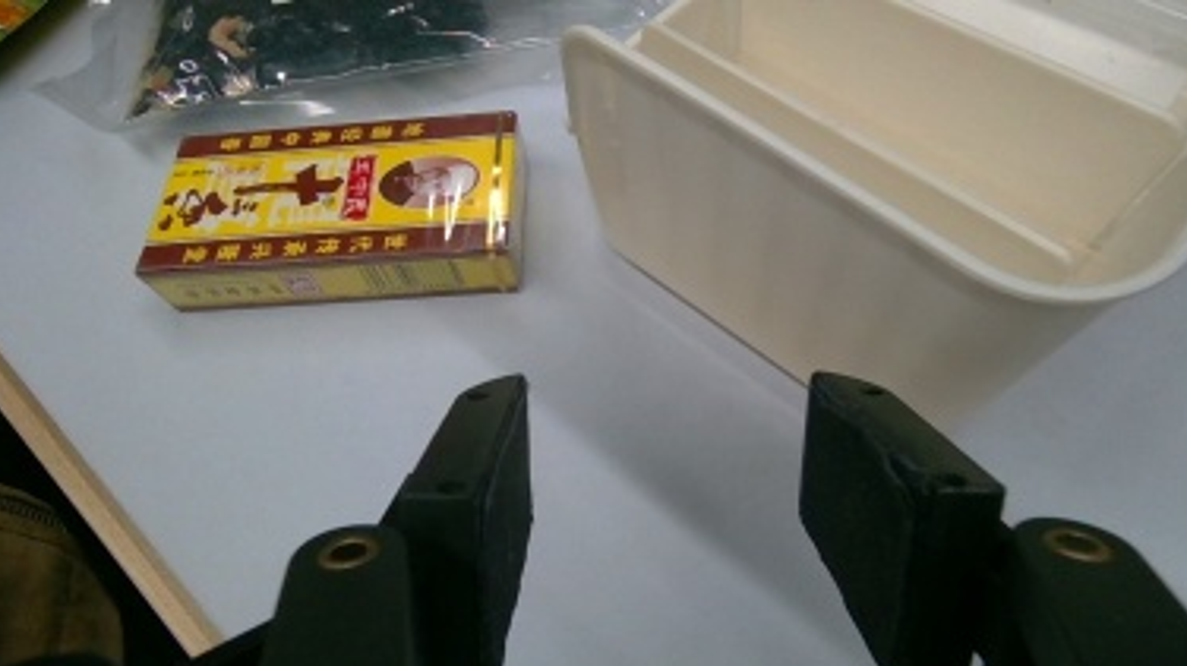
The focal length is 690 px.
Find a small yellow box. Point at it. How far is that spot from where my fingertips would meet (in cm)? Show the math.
Where the fingertips would meet: at (662, 418), depth ≈ 11.2 cm
Small yellow box: at (345, 213), depth ≈ 21.8 cm
Forward = object depth − fingertip depth = 21.8 − 11.2 = 10.6 cm
Right of the fingertips ≈ -9.3 cm
Down from the fingertips ≈ -5.9 cm
Straight-line distance = √(forward² + right² + down²) = √(10.6² + (-9.3)² + (-5.9)²) = 15.3 cm
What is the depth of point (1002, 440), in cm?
19.4
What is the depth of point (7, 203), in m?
0.263
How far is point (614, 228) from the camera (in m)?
0.211
